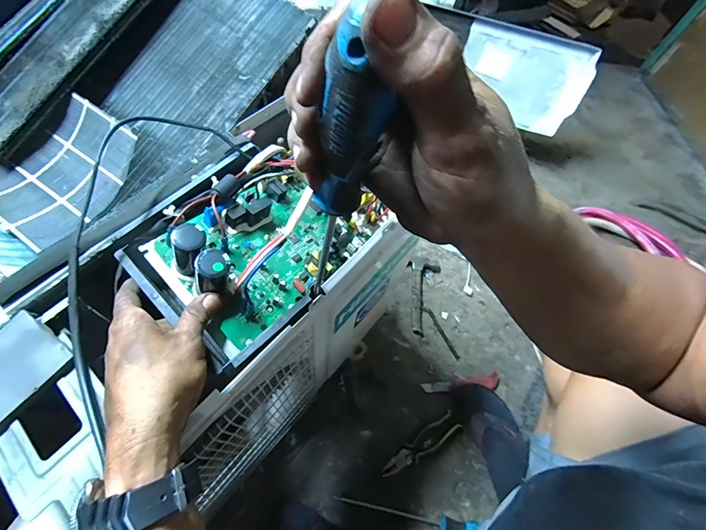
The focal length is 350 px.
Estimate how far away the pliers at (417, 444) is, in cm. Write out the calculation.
Edge pixels: (383, 477), (455, 417)
Real size across the view ~ 19.1 cm
Size in pixels = sqrt((455 - 383)**2 + (477 - 417)**2) = 94 px
Distance from the camera = focal length * real size / size in pixels = 350 * 19.1 / 94 = 71.1 cm
